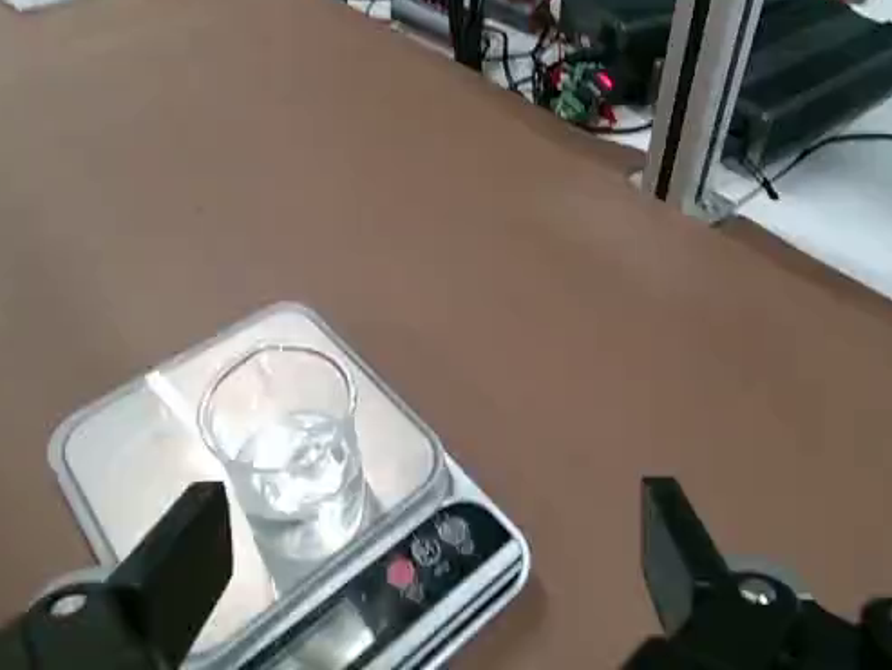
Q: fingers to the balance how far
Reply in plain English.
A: Around 17.3 centimetres, I'd say.
